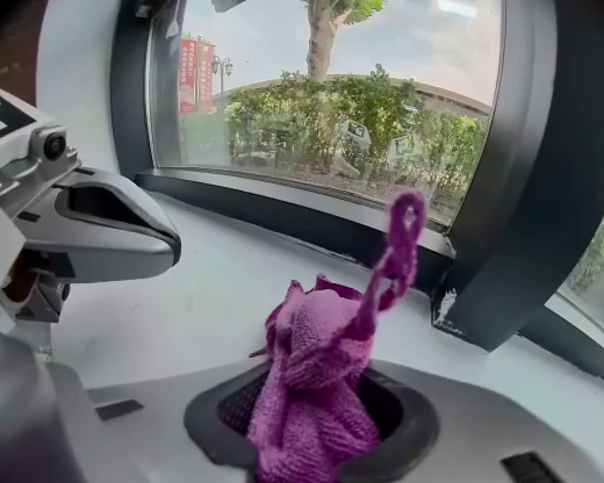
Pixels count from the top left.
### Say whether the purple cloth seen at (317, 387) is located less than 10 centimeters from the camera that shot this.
Yes

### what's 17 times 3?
51

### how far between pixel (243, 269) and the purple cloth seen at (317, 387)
Close to 14.6 centimeters.

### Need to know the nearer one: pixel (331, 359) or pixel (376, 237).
Pixel (331, 359) is nearer the lens.

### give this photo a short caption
gripper with a purple cloth by a window

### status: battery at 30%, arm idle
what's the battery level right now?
the battery is at 30%.

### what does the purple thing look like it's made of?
it looks like a soft, textured fabric, maybe terry or microfiber.

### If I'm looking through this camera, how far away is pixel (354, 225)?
Roughly 17.6 centimeters from the viewpoint.

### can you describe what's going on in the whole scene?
a gripper is holding a bunched-up purple cloth with a loop above a white surface next to a dark-framed window. outside there are green bushes, a tree trunk, a lamp post and some red signs. part of another grey and white device with a gripper-like end shows on the left.

